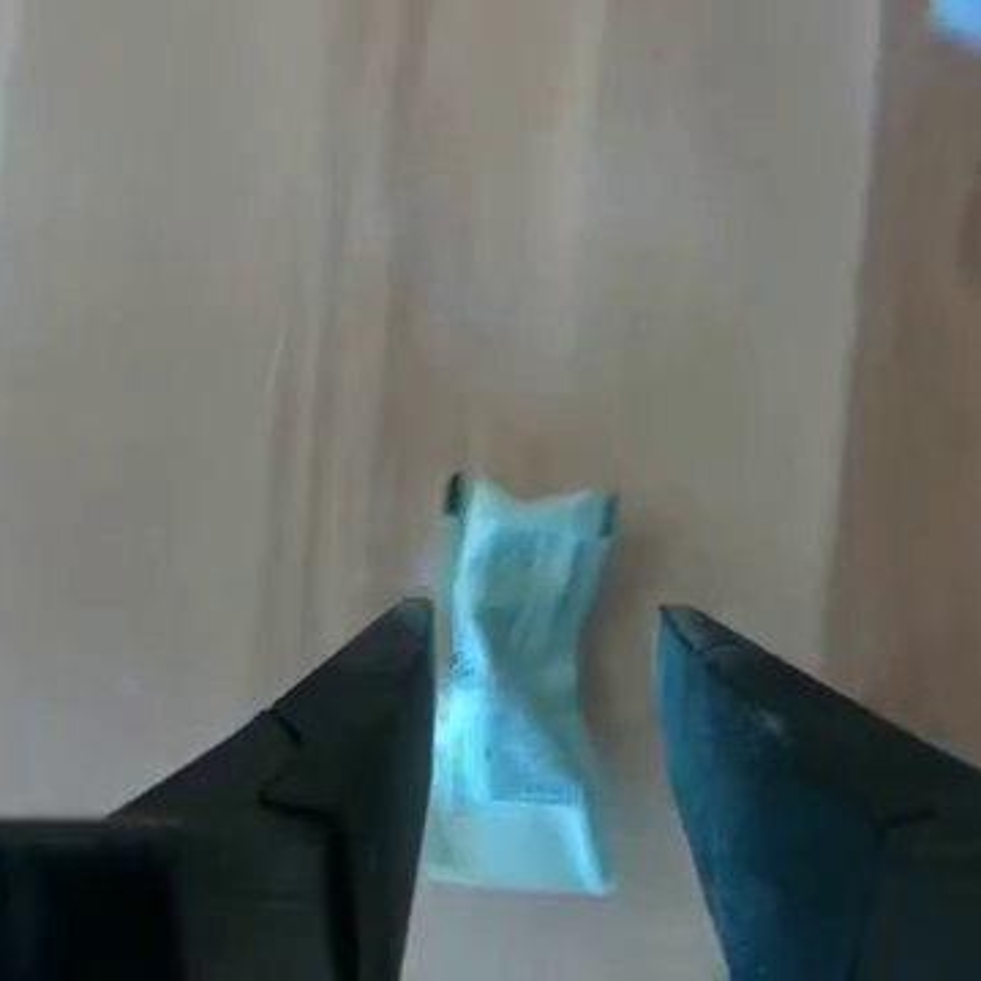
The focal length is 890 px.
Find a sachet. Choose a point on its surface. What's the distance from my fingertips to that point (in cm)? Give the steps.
Where the fingertips would meet: pixel (558, 654), depth ≈ 11.0 cm
Sachet: pixel (513, 685), depth ≈ 12.8 cm
Ahead = object depth − fingertip depth = 12.8 − 11.0 = 1.8 cm
Right of the fingertips ≈ -0.5 cm
Down from the fingertips ≈ 0.8 cm
Total distance = √(ahead² + right² + down²) = √(1.8² + (-0.5)² + 0.8²) = 2.0 cm
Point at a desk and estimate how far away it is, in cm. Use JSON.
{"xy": [12, 410], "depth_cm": 13.7}
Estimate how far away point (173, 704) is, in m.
0.136
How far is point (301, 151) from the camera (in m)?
0.138
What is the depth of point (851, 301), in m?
0.139
